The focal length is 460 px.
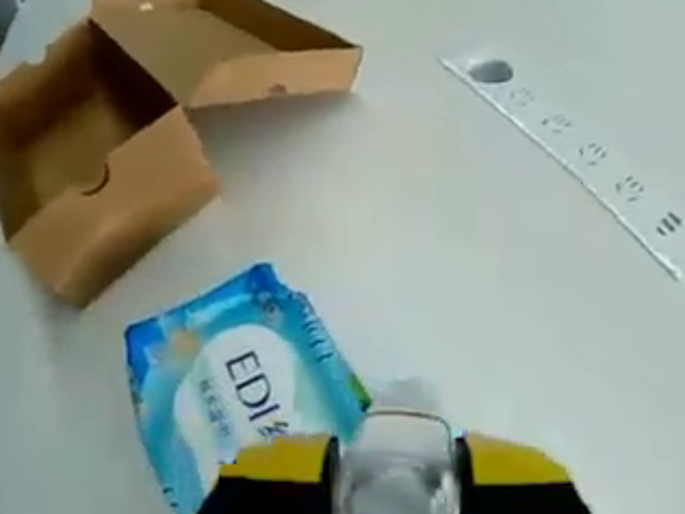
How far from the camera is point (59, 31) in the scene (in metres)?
0.62

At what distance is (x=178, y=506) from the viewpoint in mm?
198

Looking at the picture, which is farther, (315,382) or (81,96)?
(81,96)

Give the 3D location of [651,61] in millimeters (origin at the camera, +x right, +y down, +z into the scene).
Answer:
(325, -206, 371)

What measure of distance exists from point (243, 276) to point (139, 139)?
0.11 m

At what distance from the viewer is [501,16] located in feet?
1.43

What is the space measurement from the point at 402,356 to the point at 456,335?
35 mm

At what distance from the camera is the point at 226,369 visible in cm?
23.3

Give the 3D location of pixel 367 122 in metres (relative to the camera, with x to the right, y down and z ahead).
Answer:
(0.020, -0.112, 0.369)

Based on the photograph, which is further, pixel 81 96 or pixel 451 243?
pixel 81 96

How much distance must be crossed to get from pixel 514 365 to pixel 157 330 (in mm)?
208

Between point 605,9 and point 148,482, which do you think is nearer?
point 148,482

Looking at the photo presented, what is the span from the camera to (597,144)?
32.3 centimetres

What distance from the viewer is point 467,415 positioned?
23.8 centimetres

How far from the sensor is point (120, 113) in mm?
429

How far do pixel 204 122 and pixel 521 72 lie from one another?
0.30m

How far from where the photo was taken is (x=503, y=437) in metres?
0.23
